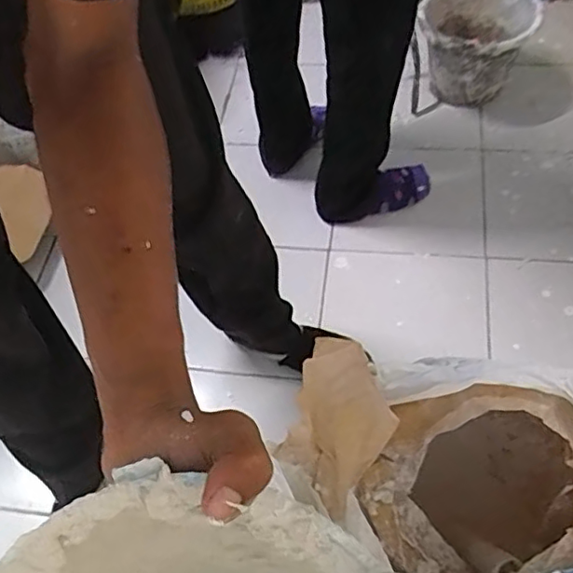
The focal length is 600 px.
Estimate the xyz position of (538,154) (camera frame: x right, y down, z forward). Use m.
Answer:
(0.497, -0.256, 1.250)

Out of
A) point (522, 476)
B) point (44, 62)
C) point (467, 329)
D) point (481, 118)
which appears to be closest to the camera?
point (44, 62)

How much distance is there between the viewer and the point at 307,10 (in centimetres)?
109.8

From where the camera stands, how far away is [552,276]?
109.1cm

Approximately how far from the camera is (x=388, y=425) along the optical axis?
431 mm

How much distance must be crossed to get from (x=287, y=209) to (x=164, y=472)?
104.9 cm

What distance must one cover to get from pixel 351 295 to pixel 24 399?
0.598 m

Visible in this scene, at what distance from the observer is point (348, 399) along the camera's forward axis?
1.450ft

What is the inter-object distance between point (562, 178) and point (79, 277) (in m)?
1.100

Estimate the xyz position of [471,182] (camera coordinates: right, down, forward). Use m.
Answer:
(0.364, -0.200, 1.230)

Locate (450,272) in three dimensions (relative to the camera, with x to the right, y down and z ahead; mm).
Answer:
(301, -21, 1126)

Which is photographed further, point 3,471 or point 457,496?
point 3,471

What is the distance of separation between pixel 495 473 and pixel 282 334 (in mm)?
423

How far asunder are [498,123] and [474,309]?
452 millimetres

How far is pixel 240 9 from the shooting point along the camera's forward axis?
114.5 cm

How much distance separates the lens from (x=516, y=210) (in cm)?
118.7

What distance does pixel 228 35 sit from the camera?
1.179 meters

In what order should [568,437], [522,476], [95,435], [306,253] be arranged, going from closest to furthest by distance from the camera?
[568,437] → [522,476] → [95,435] → [306,253]

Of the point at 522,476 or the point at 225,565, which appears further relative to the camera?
the point at 522,476

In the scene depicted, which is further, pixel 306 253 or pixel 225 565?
pixel 306 253

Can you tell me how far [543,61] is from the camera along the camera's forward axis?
1.480 m

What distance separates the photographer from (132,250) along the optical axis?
0.331 meters

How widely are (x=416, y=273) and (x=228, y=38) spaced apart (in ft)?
1.845
